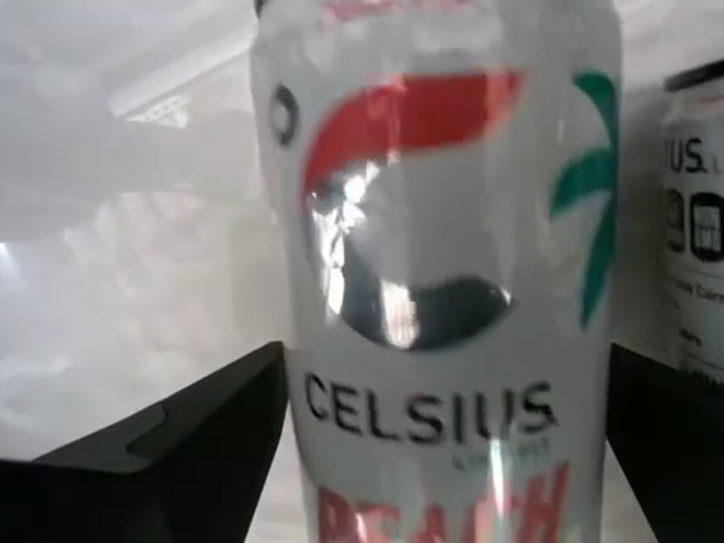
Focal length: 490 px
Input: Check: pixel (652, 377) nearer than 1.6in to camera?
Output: No
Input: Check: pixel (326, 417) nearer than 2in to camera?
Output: No
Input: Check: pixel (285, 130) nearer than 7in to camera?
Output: Yes
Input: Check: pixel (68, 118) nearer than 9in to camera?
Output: Yes
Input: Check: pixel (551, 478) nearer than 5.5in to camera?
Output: Yes
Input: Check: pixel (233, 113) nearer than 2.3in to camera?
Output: No
